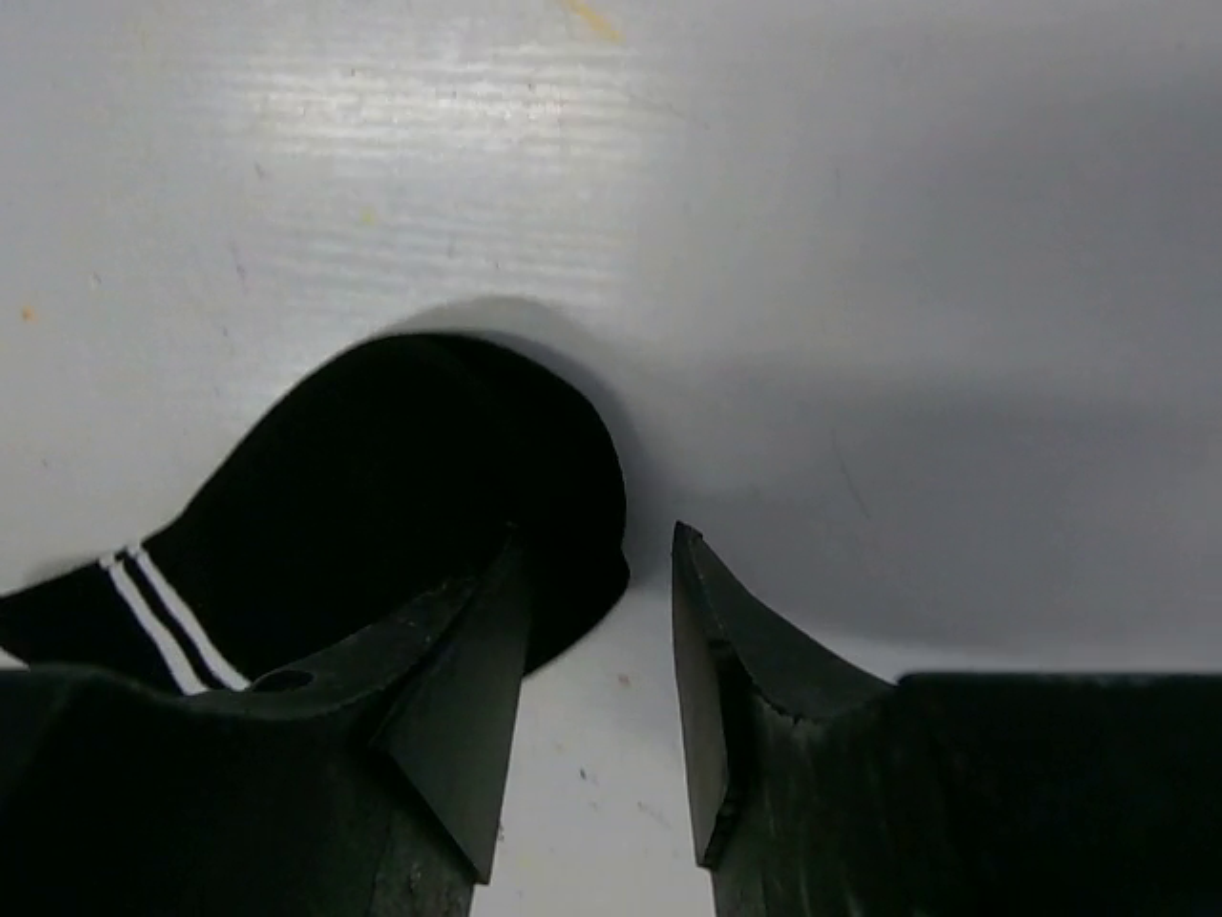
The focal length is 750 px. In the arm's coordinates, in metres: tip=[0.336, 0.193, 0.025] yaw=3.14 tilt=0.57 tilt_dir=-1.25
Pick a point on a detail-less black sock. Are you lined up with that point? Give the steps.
Detail-less black sock: pixel (379, 486)
Spot straight below the gripper: (607, 534)
Offset right in the image: about -0.051 m
Offset up in the image: about 0.007 m
Image right, in the arm's axes = (cos(yaw), sin(yaw)) = (cos(3.14), sin(3.14)) = (-1.000, 0.002)
Image up, in the arm's axes = (-sin(yaw), cos(yaw)) = (-0.002, -1.000)
Move = offset right * image right + offset up * image up = -0.051 * (-1.000, 0.002) + 0.007 * (-0.002, -1.000) = (0.051, -0.007) m
Target = tip + move = (0.336, 0.193) + (0.051, -0.007) = (0.387, 0.186) m
Distance to move = sqrt(0.051^2 + (-0.007)^2) = 0.051 m
Lined up (within 0.02 m)? 0.051 >= 0.02, so no
